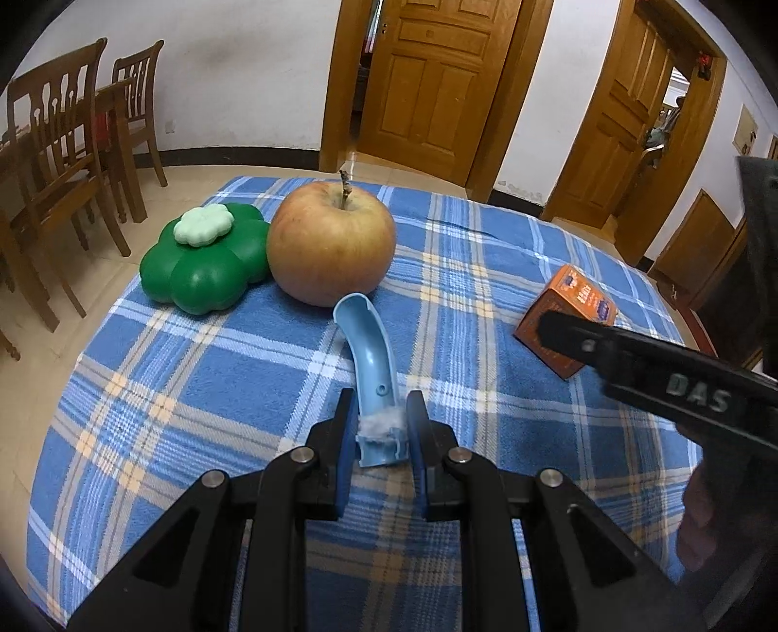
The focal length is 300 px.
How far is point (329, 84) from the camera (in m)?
1.152
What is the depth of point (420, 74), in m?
1.311
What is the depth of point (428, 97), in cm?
141.1
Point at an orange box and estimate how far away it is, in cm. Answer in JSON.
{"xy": [568, 292], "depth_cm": 14.5}
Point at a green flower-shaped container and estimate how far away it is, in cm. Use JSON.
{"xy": [203, 279], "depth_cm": 13.6}
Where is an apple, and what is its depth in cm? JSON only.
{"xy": [330, 237], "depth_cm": 12.9}
